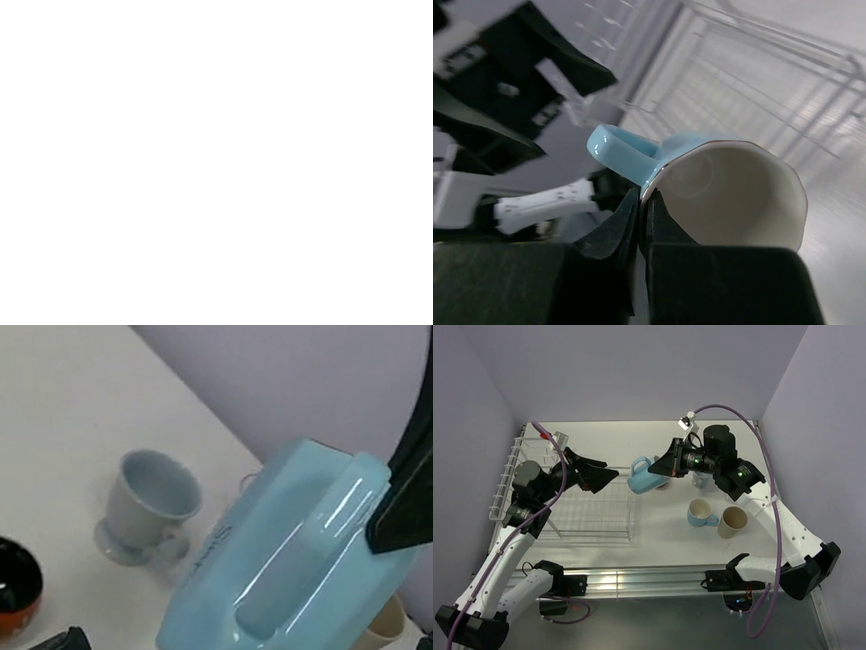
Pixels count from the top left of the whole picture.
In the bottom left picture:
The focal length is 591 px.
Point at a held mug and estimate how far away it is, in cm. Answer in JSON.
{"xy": [275, 581], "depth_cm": 22.2}
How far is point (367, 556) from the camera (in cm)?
23.3
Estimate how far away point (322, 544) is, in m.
0.221
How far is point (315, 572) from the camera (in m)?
0.223
